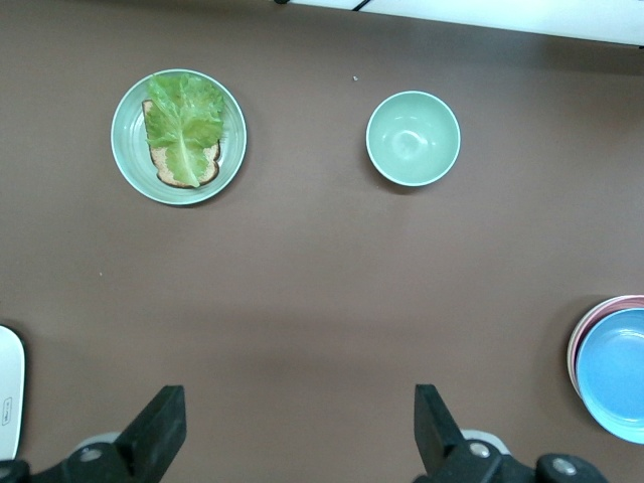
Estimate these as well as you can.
<question>in the image, relative to the blue plate located at <611, 351>, is the green bowl located at <413, 130> left or right?</question>
<answer>Left</answer>
<question>In the image, should the blue plate located at <611, 351> move up or down to reach the green bowl located at <413, 130>?</question>
<answer>Up</answer>
<question>Do you think the green bowl located at <413, 130> is too wide for the gripper fingers if they open to 0.07 m?</question>
<answer>Yes</answer>
